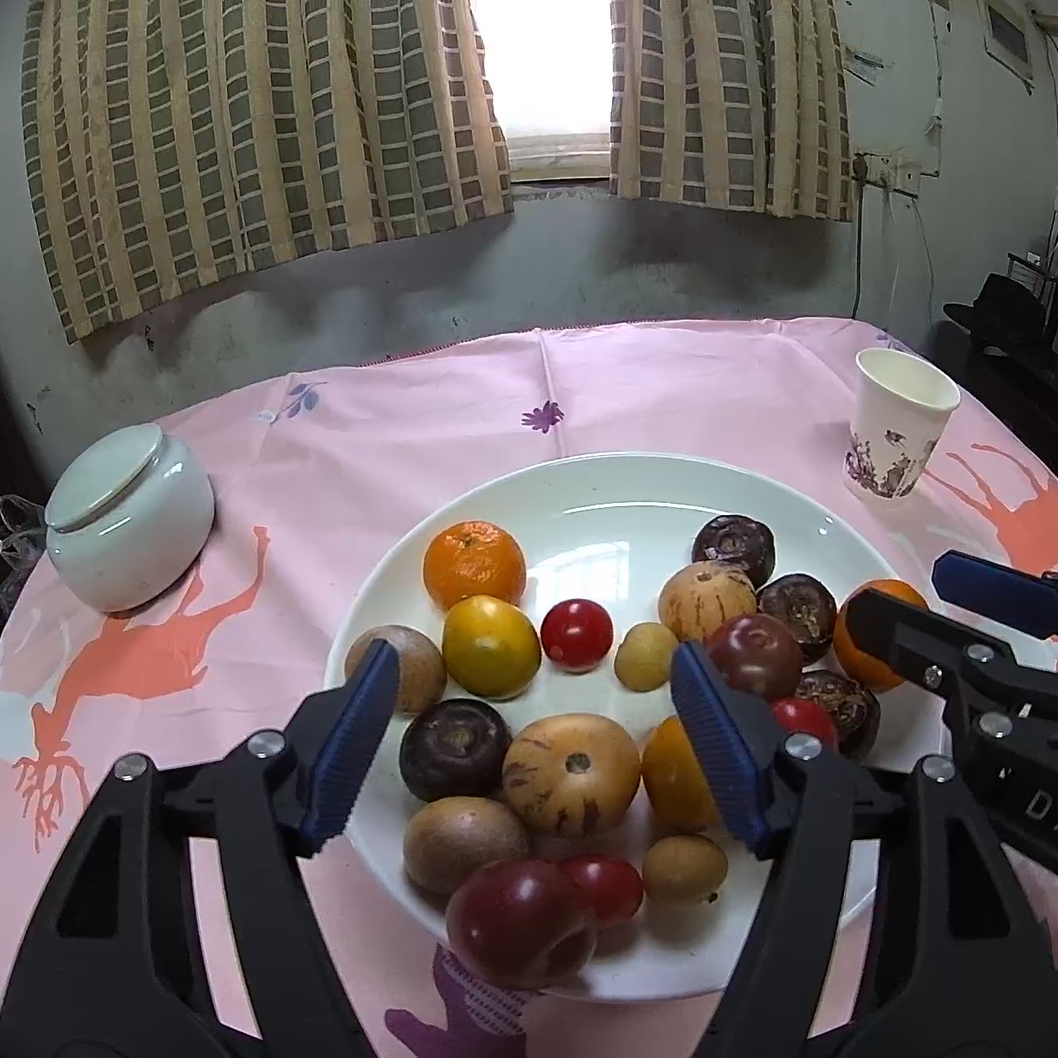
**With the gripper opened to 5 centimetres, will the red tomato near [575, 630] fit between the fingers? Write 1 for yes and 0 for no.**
1

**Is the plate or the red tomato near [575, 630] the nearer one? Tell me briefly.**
The red tomato is in front.

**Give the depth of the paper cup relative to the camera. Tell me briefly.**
I'd say 24.9 centimetres.

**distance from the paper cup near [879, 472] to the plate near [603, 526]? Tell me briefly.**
It comes to 17.5 centimetres.

